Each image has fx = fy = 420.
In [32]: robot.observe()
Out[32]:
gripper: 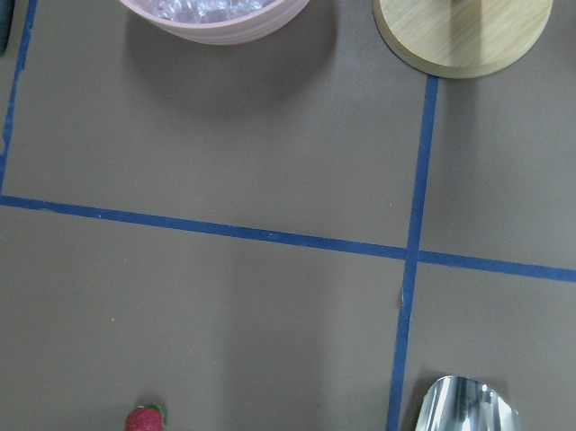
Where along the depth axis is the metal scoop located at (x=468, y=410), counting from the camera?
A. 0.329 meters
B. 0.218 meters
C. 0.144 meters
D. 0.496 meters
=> A
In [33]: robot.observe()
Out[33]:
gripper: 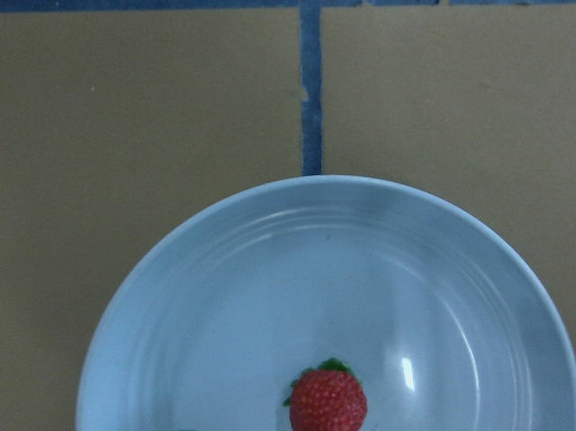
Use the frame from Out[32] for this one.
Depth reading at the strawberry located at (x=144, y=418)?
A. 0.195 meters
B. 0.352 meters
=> B
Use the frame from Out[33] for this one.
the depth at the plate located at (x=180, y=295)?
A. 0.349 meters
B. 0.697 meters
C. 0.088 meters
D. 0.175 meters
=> D
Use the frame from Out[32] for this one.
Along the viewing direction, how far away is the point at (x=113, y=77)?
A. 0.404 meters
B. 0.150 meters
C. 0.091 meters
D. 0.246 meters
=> A
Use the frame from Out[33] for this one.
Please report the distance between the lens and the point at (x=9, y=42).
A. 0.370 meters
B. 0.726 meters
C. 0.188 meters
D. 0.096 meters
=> C
